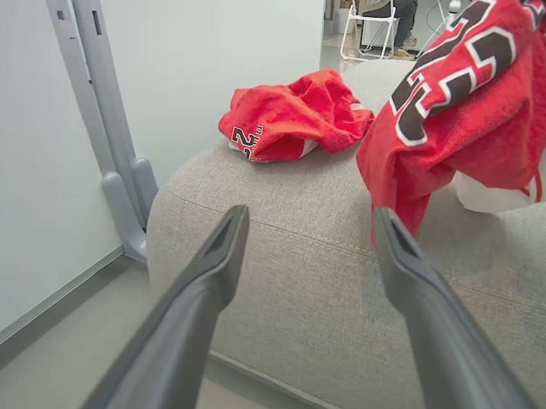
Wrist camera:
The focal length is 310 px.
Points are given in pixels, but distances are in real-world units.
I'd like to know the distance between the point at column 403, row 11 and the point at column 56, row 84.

3181 mm

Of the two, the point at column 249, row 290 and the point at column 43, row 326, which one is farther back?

the point at column 43, row 326

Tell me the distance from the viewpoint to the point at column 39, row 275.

557 mm

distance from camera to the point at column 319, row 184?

348 mm

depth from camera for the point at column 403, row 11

2781 mm

